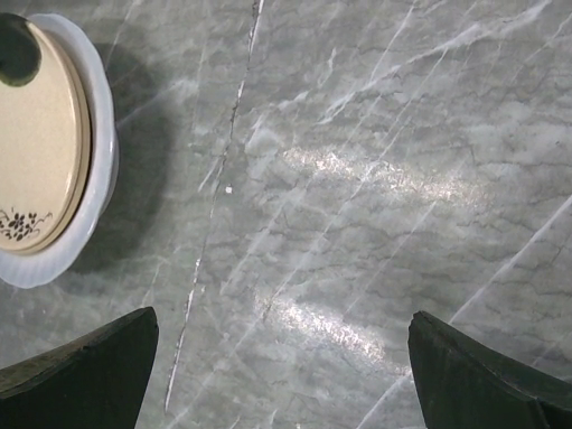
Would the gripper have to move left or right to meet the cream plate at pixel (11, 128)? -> Left
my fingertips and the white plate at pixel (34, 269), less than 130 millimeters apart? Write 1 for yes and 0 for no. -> 0
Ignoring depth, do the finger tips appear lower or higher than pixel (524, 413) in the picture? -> Higher
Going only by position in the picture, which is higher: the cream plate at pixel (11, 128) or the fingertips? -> The cream plate at pixel (11, 128)
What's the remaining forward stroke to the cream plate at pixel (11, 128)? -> About 18.7 centimeters
